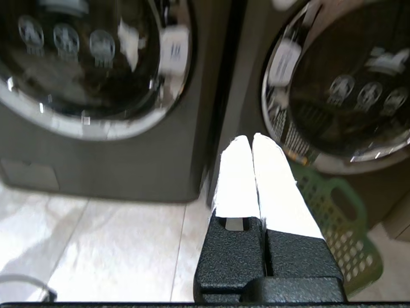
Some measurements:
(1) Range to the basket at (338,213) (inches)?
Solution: Roughly 27.9in.
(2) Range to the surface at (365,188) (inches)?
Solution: Roughly 33.7in.
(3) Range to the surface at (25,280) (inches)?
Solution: Roughly 29.2in.
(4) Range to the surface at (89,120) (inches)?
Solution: Roughly 29.6in.
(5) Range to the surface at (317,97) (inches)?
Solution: Roughly 26.1in.
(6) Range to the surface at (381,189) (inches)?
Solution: Roughly 33.9in.
